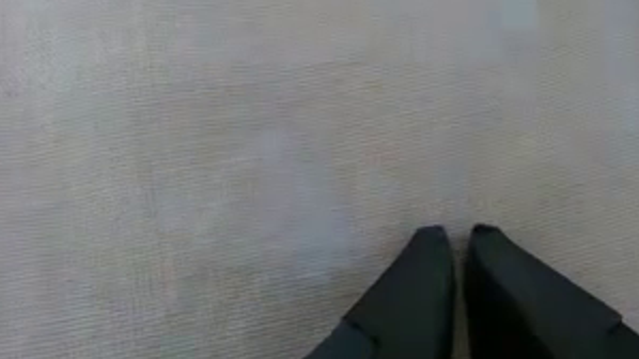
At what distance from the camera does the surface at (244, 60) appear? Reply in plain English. Relative to the camera, the surface at (244, 60) sits at a depth of 11.2 centimeters.
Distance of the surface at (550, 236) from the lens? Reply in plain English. The distance between the lens and the surface at (550, 236) is 10.6 centimeters.
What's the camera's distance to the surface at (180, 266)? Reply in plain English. The distance from the camera to the surface at (180, 266) is 10.6 centimeters.
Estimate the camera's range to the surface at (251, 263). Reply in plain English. The image puts the surface at (251, 263) at a depth of 10.6 centimeters.
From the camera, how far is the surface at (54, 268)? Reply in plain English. Seen from the camera, the surface at (54, 268) lies at a depth of 10.6 centimeters.
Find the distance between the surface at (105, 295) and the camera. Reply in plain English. The camera sees the surface at (105, 295) at a depth of 10.5 centimeters.
